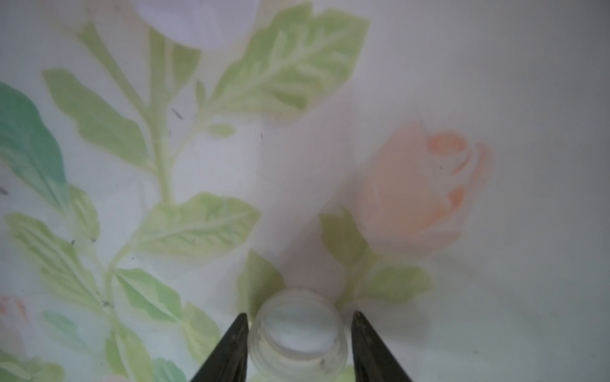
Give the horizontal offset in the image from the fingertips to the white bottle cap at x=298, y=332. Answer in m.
0.001 m left
